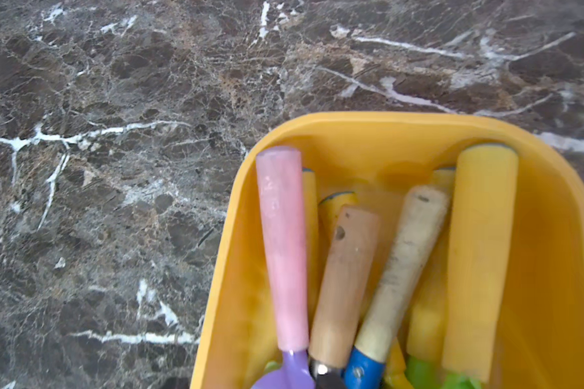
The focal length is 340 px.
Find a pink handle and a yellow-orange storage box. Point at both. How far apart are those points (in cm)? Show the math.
Pink handle: pixel (281, 252), depth ≈ 17.9 cm
Yellow-orange storage box: pixel (547, 225), depth ≈ 16.1 cm
Gap in the image plane ≈ 12.6 cm
Depth gap = 17.9 − 16.1 = 1.8 cm
Total distance = √(gap in the image plane² + depth gap²) = √(12.6² + 1.8²) = 12.7 cm
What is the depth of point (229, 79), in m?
0.30
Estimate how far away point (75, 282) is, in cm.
27.9
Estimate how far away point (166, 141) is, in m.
0.30
